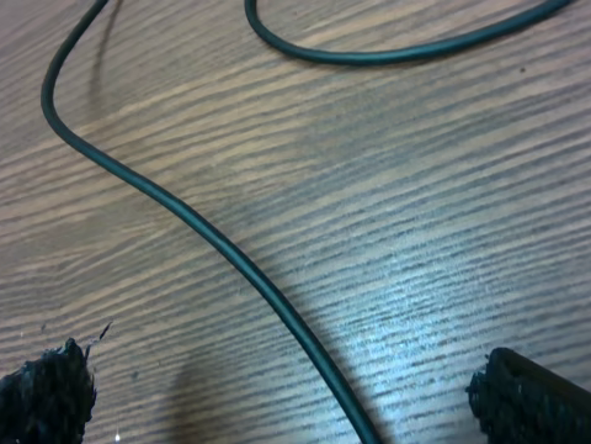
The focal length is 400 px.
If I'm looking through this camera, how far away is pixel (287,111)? The distance between the lens and pixel (287,111) is 15.6 cm.
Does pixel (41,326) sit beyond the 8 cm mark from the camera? Yes.
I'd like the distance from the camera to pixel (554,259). The distance from the camera to pixel (554,259) is 10.6 cm.
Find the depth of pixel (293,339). From the lens, pixel (293,339) is about 12.0 cm away.
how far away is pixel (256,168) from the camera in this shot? The depth of pixel (256,168) is 15.0 cm.
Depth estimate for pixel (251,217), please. The depth of pixel (251,217) is 14.2 cm.
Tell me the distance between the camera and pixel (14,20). The camera's distance to pixel (14,20) comes out to 26.8 cm.
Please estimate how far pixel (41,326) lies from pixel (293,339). The direct distance between pixel (41,326) and pixel (293,339) works out to 10.4 cm.
